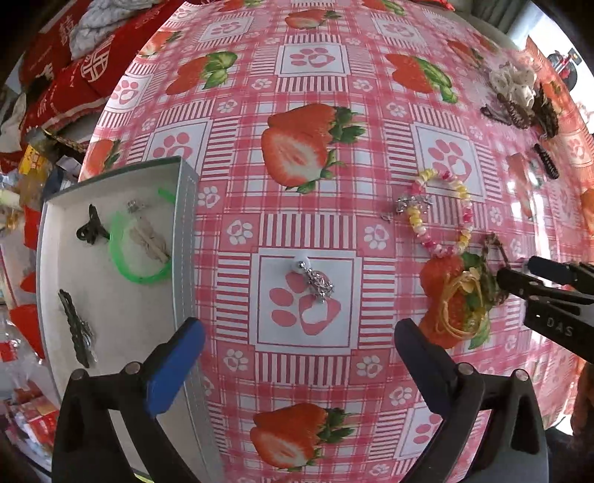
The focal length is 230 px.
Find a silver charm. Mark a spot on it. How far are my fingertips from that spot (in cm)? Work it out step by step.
Where the fingertips would meet: at (299, 313), depth ≈ 13.1 cm
Silver charm: at (320, 285), depth ≈ 15.6 cm
Forward = object depth − fingertip depth = 15.6 − 13.1 = 2.5 cm
Right of the fingertips ≈ 1.5 cm
Down from the fingertips ≈ -1.3 cm
Total distance = √(forward² + right² + down²) = √(2.5² + 1.5² + (-1.3)²) = 3.2 cm
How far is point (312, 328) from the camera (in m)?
0.15
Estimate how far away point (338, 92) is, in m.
0.17
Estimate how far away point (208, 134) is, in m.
0.17
